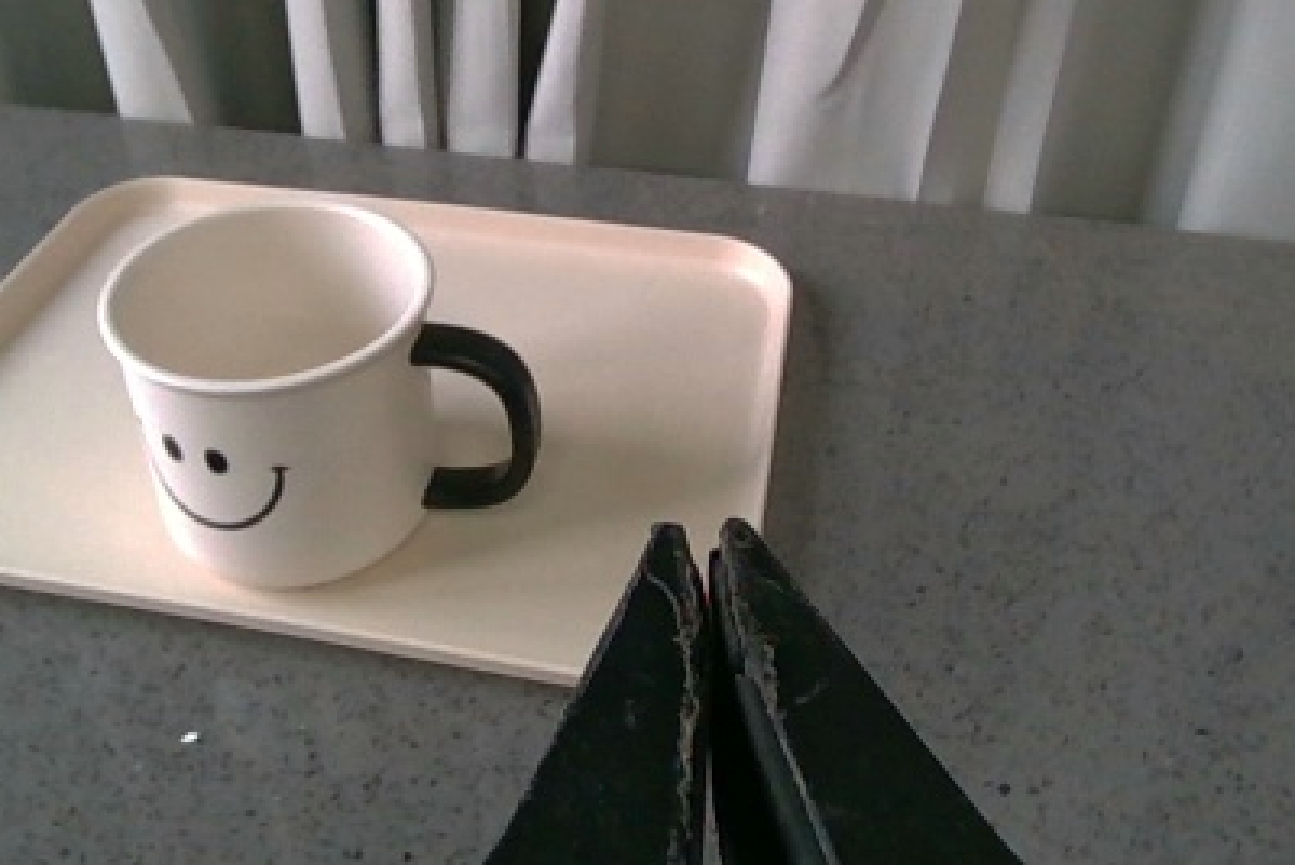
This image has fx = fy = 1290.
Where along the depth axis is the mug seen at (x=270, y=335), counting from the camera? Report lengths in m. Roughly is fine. 0.43 meters
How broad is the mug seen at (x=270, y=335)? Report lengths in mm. 96 millimeters
